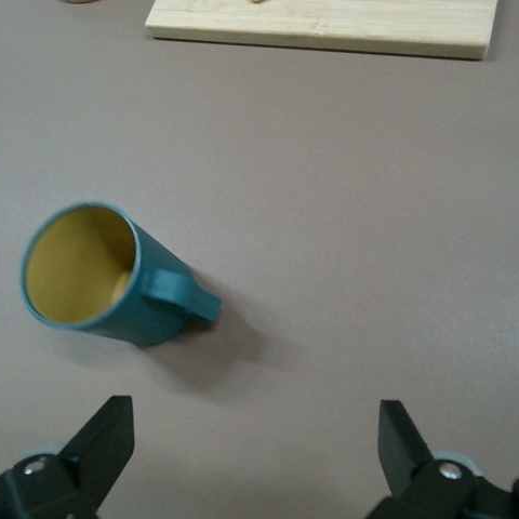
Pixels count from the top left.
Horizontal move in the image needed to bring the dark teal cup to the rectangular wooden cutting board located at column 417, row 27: right.
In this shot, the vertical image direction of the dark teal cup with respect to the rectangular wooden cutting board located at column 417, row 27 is down.
